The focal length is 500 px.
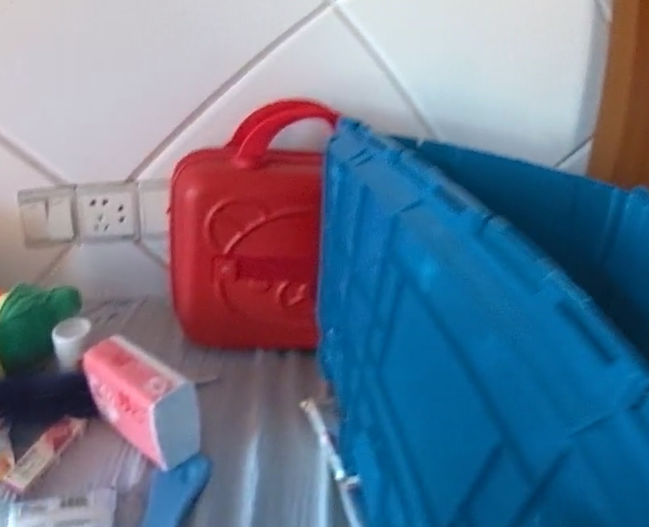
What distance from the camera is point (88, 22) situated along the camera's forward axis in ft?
1.68

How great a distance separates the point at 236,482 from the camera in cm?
41.2

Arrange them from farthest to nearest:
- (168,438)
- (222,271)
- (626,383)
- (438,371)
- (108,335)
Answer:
(108,335)
(222,271)
(168,438)
(438,371)
(626,383)

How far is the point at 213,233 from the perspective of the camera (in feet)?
1.67

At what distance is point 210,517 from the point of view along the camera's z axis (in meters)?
0.37

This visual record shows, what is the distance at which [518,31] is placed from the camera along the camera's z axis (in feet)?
2.16

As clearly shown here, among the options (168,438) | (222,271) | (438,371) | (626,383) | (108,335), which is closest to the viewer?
(626,383)

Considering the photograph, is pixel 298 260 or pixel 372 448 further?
pixel 298 260

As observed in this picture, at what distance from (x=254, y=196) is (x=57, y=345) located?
25.9cm

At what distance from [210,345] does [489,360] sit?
0.44 metres

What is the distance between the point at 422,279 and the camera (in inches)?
9.89

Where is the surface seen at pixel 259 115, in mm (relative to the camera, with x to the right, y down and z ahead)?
(-66, -173, 554)

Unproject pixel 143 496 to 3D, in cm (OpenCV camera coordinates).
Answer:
(-15.7, 20.4, 38.0)

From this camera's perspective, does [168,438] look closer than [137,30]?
Yes

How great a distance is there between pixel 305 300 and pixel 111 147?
1.034 ft

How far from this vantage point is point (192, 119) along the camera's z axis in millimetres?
606

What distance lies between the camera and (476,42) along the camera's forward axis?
654 mm

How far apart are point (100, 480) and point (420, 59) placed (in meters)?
0.65

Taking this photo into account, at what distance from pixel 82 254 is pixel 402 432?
0.54 metres

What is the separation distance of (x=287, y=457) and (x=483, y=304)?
32.2 centimetres

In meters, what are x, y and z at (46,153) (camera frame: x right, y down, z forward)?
(-0.343, -0.162, 0.562)

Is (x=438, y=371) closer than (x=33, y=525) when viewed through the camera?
Yes

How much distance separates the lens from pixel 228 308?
550 millimetres
